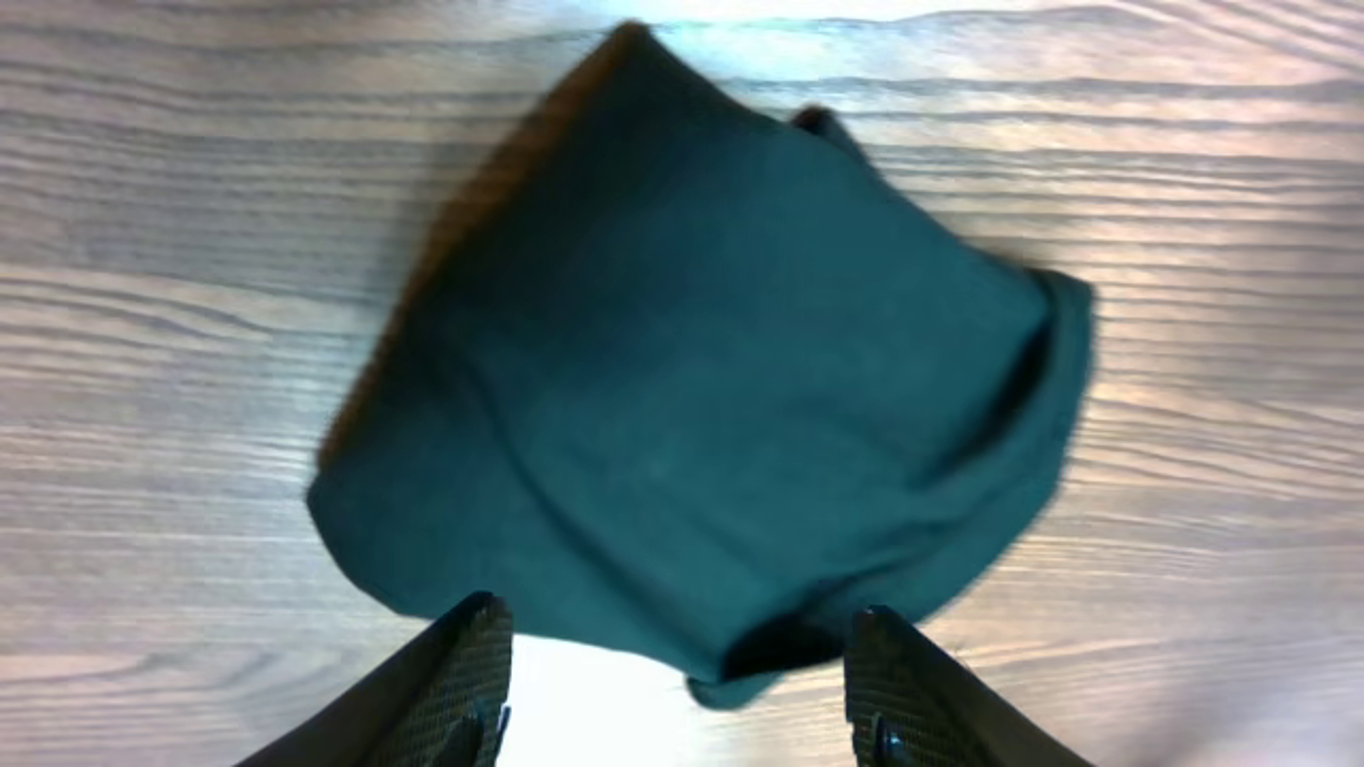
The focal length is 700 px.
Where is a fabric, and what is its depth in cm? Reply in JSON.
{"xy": [708, 435], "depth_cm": 23.0}
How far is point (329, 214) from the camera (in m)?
0.19
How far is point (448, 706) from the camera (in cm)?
7.3
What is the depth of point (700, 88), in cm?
18.4
